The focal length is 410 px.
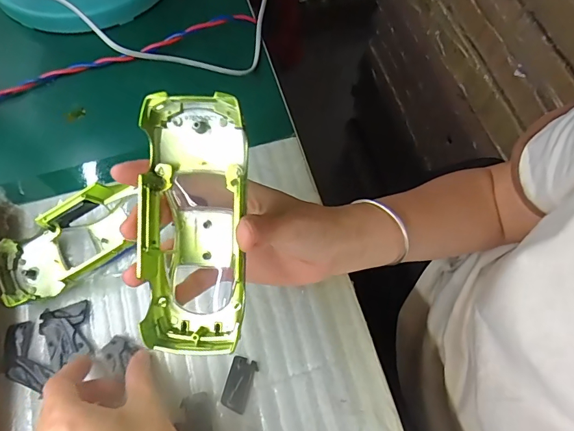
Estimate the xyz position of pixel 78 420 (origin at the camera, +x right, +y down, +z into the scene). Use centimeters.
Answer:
(-10.8, 10.6, 21.4)

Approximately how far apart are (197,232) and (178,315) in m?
0.048

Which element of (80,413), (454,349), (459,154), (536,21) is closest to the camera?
(80,413)

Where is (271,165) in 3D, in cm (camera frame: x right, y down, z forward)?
(-1.4, -4.3, 35.6)

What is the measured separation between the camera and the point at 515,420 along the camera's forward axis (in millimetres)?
257

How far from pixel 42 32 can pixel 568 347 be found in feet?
1.688

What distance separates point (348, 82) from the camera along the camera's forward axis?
1.490 meters

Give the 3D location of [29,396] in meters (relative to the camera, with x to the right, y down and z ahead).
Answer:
(-0.175, 0.123, 0.281)

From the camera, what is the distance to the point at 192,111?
0.219 metres

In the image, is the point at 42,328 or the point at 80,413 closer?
the point at 80,413

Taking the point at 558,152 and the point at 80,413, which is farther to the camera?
the point at 558,152

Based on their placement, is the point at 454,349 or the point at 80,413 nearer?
the point at 80,413

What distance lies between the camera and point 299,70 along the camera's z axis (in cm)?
147.3

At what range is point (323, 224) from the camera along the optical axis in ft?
0.827

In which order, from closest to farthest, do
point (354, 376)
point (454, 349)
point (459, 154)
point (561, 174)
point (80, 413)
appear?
point (80, 413)
point (561, 174)
point (354, 376)
point (454, 349)
point (459, 154)

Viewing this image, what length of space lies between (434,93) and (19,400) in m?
0.686

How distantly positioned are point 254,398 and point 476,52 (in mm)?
524

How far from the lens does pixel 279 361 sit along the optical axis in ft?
0.949

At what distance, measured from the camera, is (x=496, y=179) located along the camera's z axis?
37.7 cm

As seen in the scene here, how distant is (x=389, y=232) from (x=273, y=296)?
97 mm

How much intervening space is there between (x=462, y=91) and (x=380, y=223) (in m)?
0.412

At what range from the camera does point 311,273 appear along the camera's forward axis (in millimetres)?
273

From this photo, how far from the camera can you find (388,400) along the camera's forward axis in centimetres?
28.1
